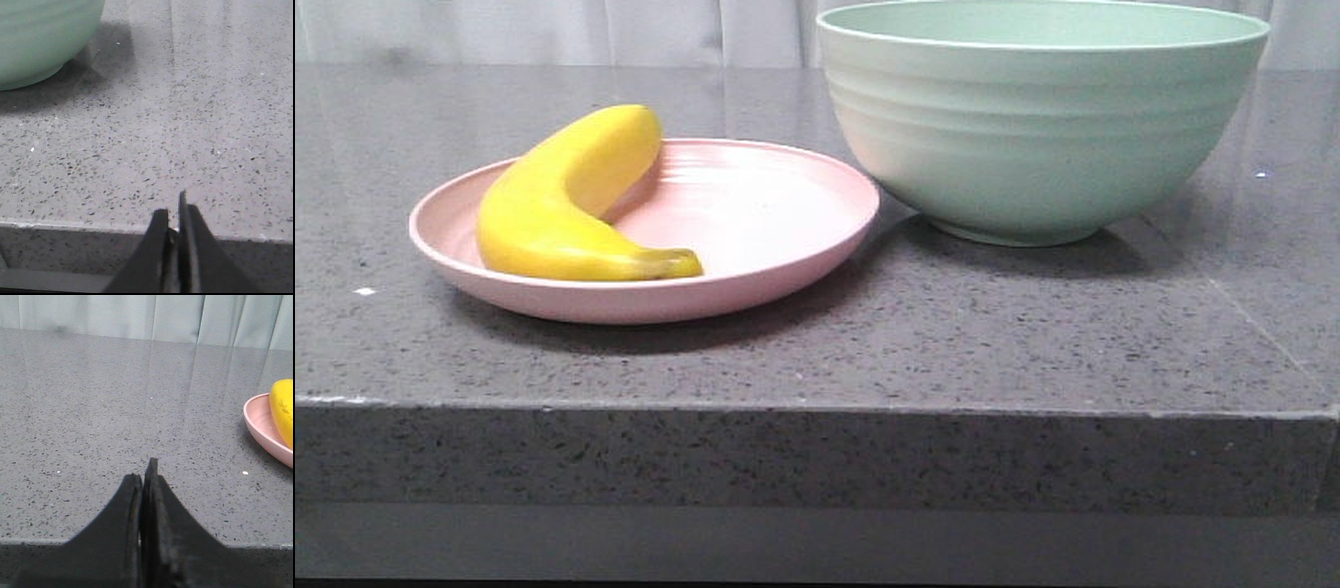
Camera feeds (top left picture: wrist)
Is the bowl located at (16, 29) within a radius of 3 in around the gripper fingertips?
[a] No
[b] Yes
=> a
